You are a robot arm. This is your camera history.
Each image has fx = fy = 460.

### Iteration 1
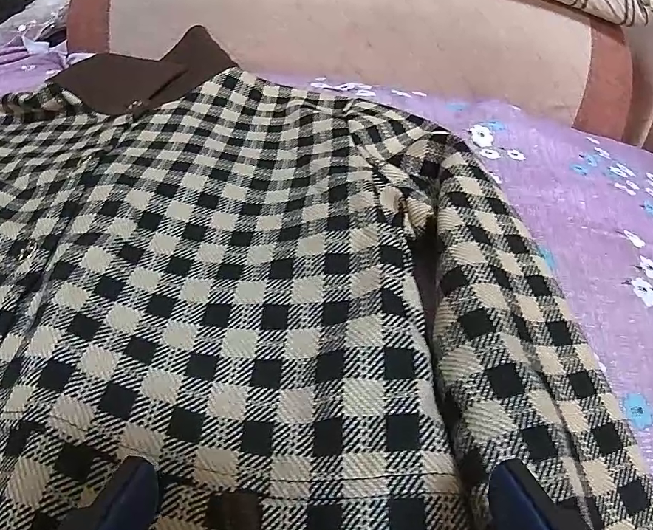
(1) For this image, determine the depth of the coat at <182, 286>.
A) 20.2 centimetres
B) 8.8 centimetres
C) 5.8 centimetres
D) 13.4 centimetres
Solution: A) 20.2 centimetres
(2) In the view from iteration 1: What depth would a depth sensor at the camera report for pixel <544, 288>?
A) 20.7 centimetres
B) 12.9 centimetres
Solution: A) 20.7 centimetres

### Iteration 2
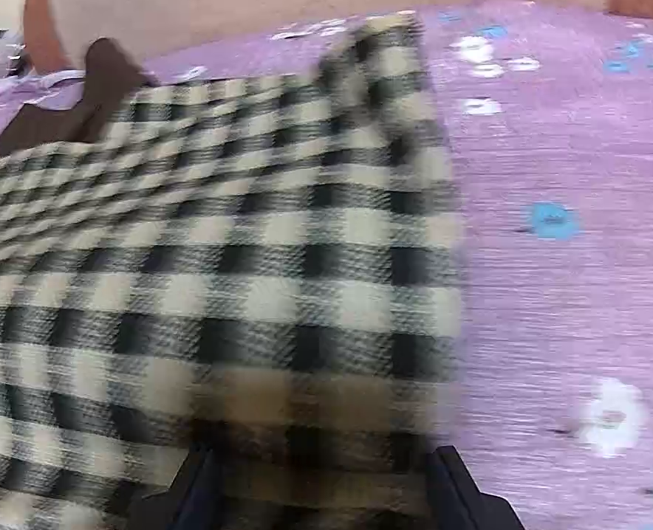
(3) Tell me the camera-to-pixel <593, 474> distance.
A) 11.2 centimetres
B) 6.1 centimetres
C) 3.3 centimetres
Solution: A) 11.2 centimetres
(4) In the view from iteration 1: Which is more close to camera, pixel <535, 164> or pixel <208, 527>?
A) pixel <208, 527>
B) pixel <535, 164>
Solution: A) pixel <208, 527>
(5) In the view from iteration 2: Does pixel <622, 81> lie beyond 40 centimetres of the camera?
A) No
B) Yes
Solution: A) No
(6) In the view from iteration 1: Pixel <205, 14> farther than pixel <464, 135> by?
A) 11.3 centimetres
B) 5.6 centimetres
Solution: A) 11.3 centimetres
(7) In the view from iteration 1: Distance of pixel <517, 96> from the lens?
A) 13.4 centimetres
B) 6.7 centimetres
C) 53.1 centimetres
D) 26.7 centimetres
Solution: C) 53.1 centimetres
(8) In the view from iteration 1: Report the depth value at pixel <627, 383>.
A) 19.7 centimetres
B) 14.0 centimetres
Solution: A) 19.7 centimetres
